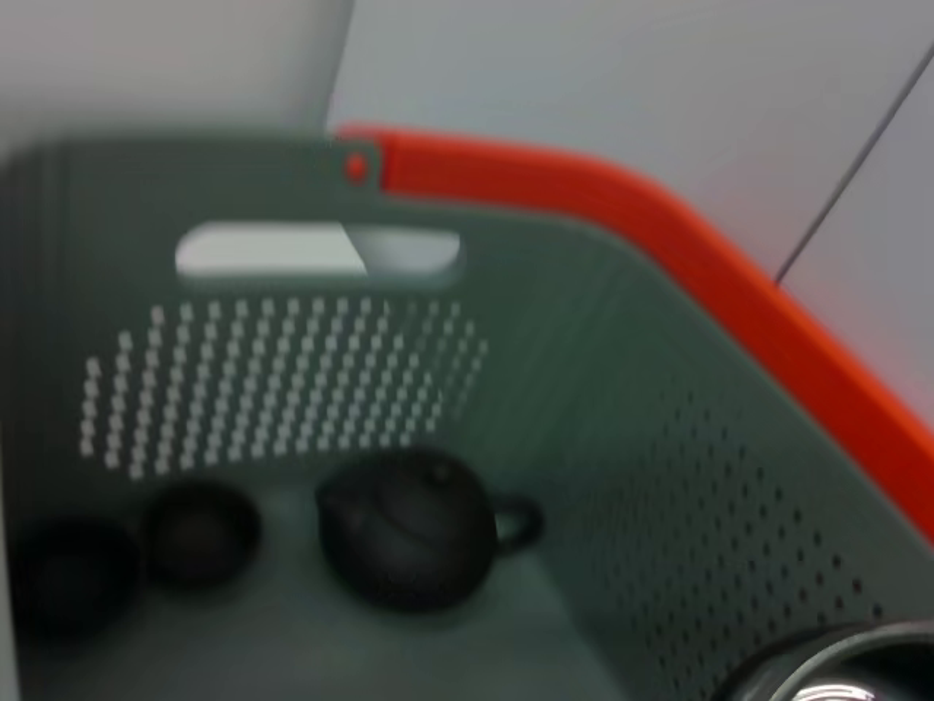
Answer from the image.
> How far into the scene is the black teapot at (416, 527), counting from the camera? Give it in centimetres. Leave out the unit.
36.4
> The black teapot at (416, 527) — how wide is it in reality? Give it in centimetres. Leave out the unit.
7.4
